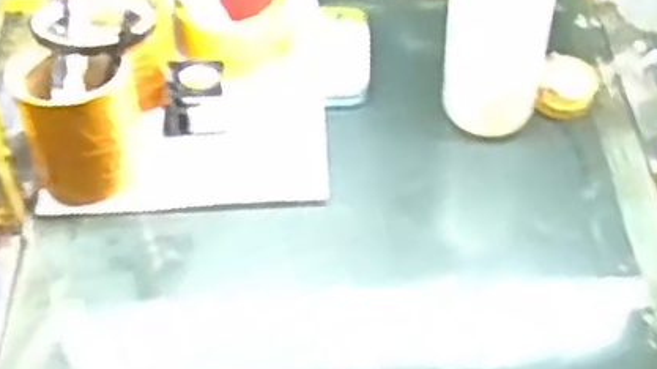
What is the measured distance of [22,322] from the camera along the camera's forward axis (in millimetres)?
671

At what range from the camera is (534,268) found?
28.30 inches

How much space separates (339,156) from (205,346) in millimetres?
197

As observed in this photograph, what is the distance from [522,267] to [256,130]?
24.5cm

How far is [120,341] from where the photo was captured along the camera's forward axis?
2.172 ft

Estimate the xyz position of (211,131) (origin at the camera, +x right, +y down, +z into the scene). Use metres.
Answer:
(-0.096, -0.044, 0.799)

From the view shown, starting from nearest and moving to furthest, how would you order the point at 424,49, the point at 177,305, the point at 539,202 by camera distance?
the point at 177,305
the point at 539,202
the point at 424,49

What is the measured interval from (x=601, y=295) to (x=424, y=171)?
175 millimetres

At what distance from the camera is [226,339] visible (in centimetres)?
67.2

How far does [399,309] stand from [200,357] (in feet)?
0.48

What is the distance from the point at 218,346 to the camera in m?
0.67

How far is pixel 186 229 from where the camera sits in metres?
0.73

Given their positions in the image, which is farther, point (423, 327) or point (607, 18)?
point (607, 18)

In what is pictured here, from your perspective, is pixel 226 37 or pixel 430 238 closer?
pixel 430 238

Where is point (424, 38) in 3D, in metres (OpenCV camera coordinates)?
(0.088, -0.134, 0.881)

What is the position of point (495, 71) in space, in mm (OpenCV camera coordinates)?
(133, -89, 759)

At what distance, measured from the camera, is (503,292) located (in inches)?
27.88

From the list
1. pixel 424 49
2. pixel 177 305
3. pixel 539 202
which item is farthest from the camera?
pixel 424 49

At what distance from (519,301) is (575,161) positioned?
0.14 m

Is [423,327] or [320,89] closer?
[423,327]

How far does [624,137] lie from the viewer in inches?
30.96

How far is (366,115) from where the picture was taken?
81.0 centimetres

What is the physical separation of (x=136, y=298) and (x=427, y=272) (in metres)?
0.21
